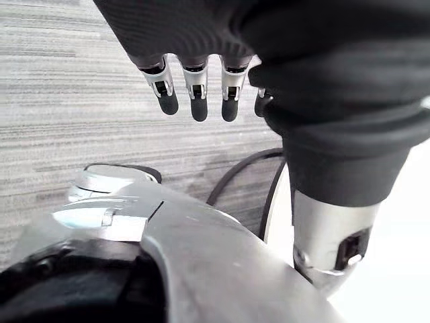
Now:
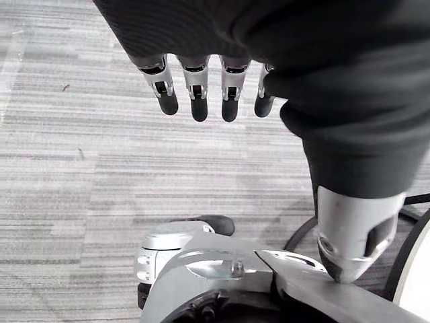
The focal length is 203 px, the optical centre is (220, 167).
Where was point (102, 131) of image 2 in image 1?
out of view
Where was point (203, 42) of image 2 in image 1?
on the gripper
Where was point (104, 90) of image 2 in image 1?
out of view
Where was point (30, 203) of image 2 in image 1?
out of view
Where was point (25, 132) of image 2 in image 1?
out of view
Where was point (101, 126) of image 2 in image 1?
out of view
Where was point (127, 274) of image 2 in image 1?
hidden
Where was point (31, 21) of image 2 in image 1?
out of view
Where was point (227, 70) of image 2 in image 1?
on the gripper
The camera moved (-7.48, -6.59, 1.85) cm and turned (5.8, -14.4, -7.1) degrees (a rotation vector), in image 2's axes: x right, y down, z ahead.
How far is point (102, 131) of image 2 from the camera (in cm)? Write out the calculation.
In image 1: out of view, so can't triangulate
Depth by eye ≈ 61.6 cm
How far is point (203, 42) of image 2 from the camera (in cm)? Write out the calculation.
In image 1: it moves with the camera, so can't triangulate
Depth by eye ≈ 8.0 cm
